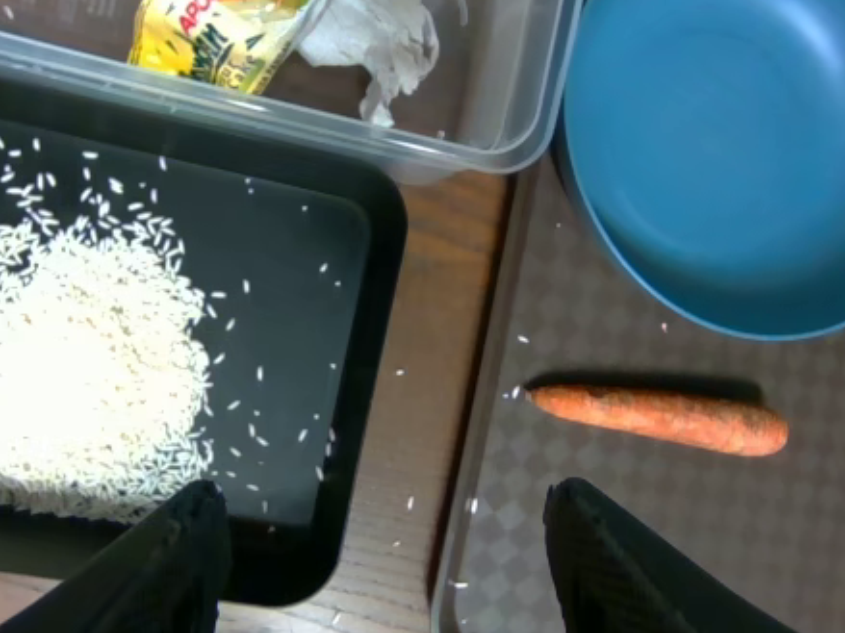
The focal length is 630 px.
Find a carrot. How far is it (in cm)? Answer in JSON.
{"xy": [726, 426], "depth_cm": 29.7}
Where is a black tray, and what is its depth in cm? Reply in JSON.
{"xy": [237, 185], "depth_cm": 28.8}
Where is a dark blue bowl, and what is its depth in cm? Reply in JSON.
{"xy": [765, 118], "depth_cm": 32.7}
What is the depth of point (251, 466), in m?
0.289
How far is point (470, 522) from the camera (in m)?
0.304
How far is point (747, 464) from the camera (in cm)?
32.6
